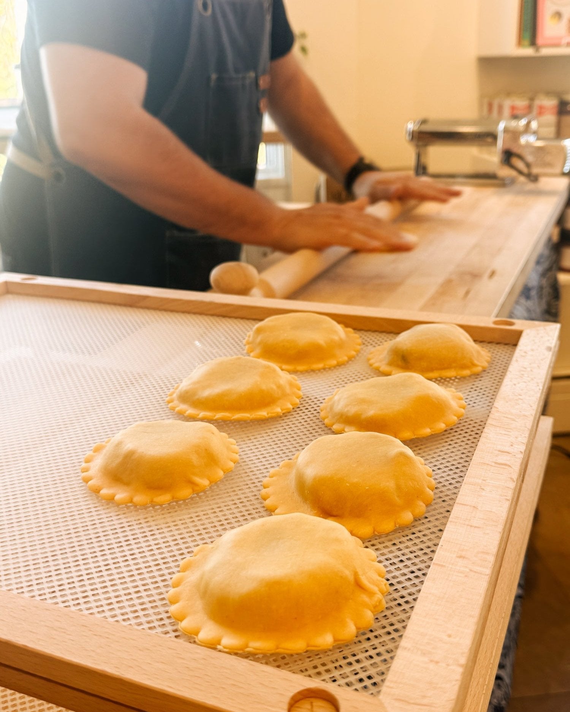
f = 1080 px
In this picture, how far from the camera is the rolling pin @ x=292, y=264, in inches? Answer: 50.5
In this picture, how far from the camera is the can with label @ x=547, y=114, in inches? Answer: 89.8
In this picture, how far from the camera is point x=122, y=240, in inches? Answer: 55.3
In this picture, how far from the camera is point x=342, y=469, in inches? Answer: 33.2
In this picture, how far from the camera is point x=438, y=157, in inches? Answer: 101.4
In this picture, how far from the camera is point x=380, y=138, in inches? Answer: 100.6
